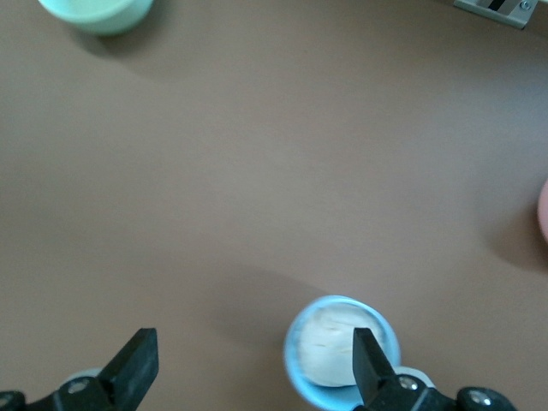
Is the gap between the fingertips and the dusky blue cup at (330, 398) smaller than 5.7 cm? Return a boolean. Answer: False
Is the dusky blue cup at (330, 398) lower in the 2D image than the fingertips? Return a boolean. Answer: True
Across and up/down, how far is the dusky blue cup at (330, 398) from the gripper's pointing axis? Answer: Right: 5.1 cm; down: 8.8 cm
